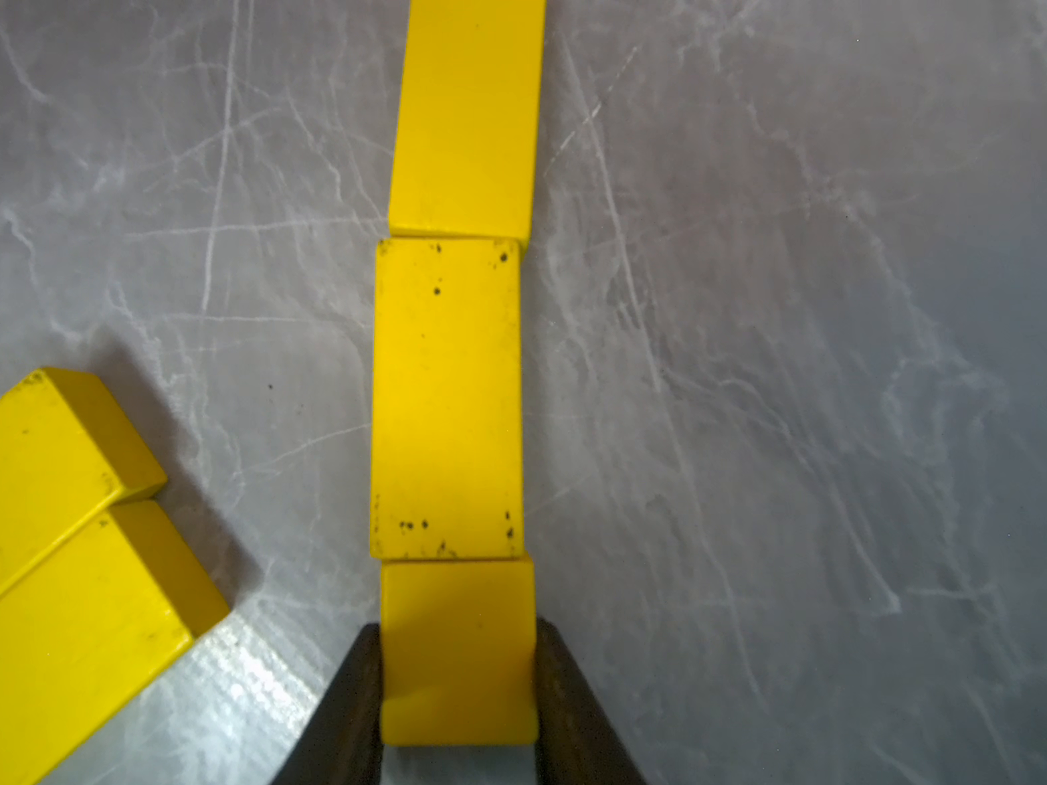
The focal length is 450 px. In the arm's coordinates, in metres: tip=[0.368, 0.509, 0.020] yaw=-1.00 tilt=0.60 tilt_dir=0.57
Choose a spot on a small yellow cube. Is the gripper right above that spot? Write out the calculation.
Small yellow cube: pixel (457, 597)
Going straight down, the gripper lands at: (463, 649)
Error right in the picture ≈ -0.001 m
Error up in the picture ≈ 0.013 m
Picture right, in the arm's axes = (cos(yaw), sin(yaw)) = (cos(-1.00), sin(-1.00)) = (0.540, -0.841)
Picture up, in the arm's axes = (-sin(yaw), cos(yaw)) = (0.841, 0.540)
Move = error right * picture right + error up * picture up = -0.001 * (0.540, -0.841) + 0.013 * (0.841, 0.540) = (0.010, 0.008) m
New position = tip + move = (0.368, 0.509) + (0.010, 0.008) = (0.378, 0.517) m
Distance to move = sqrt(0.010^2 + 0.008^2) = 0.013 m
Lined up (within 0.02 m)? 0.013 < 0.02, so yes
